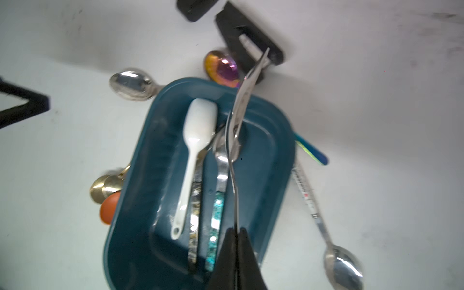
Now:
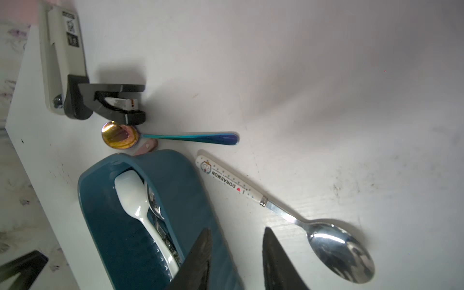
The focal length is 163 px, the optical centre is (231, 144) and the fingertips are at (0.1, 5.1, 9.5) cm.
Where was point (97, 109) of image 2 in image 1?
[228, 35]
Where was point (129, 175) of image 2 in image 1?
[212, 108]
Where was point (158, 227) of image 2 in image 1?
[196, 168]
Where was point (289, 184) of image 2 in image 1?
[337, 215]
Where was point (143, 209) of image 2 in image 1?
[200, 145]
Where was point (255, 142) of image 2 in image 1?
[333, 173]
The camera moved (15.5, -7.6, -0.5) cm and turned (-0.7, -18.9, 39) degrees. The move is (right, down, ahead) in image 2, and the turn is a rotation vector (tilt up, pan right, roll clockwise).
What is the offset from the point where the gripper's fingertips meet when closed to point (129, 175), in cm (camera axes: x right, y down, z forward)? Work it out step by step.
Same point in image 1: (212, 108)
Lens distortion: small
Corrected for the turn = (212, 108) rotated by (0.7, 18.9, -39) degrees = (243, 109)
Disparity in x = 243 - 129 = 114 px
Pixels from centre = 243 - 231 = 12 px
Depth = (focal length * move right - pixels from centre * move ahead) / disparity = (163 * 15.5 - 12 * (-0.5)) / 114 = (2526.5 - (-6)) / 114 = 2532.5 / 114 = 22.2 cm
Right of the camera ~ -13.9 cm
Down from the camera ~ 3.9 cm
Offset = (right, down, depth) - fingertips = (-13.9, 3.9, 22.2) - (0.1, 5.1, 9.5) = (-14.0, -1.2, 12.7) cm
Between the fingers? no
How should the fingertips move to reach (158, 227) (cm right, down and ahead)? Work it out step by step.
Same point in image 1: (196, 168)
Lens distortion: small
Corrected for the turn = (196, 168) rotated by (0.7, 18.9, -39) degrees = (269, 165)
Disparity in x = 269 - 158 = 111 px
Pixels from centre = 269 - 231 = 38 px
Depth = (focal length * move right - pixels from centre * move ahead) / disparity = (163 * 15.5 - 38 * (-0.5)) / 111 = (2526.5 - (-19)) / 111 = 2545.5 / 111 = 22.9 cm
Right of the camera ~ -10.3 cm
Down from the camera ~ 10.9 cm
Offset = (right, down, depth) - fingertips = (-10.3, 10.9, 22.9) - (0.1, 5.1, 9.5) = (-10.4, 5.8, 13.4) cm
Between the fingers? no
